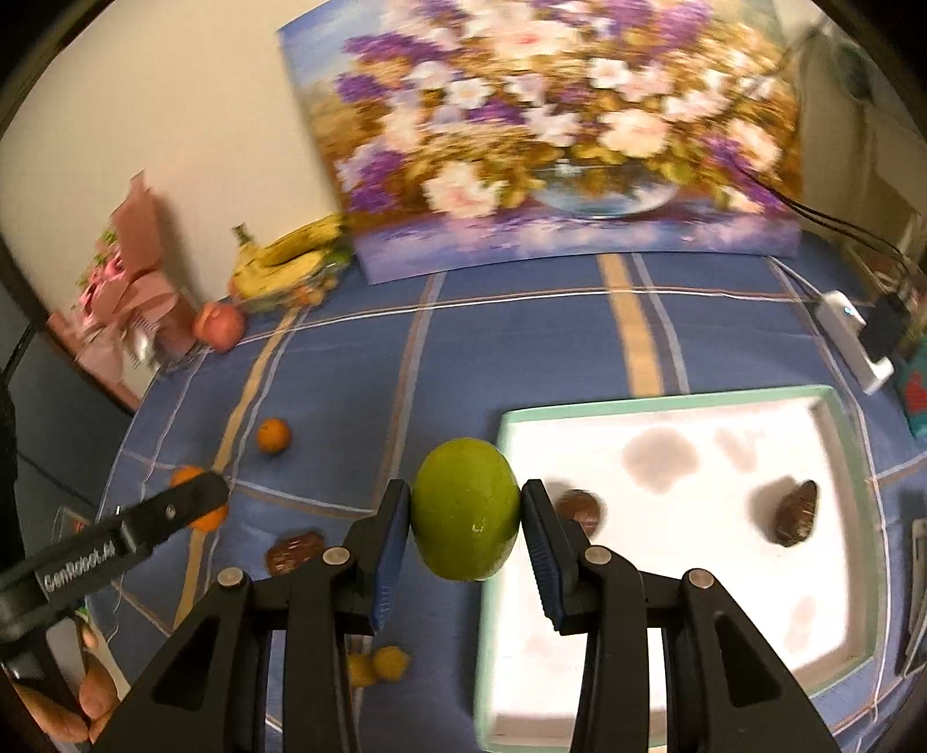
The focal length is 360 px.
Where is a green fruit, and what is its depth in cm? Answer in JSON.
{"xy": [464, 490], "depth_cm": 10.3}
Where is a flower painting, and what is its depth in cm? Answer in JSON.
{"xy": [478, 131], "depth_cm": 29.4}
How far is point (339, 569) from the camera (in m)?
0.069
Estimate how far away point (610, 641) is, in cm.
4.8
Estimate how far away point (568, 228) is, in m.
0.353
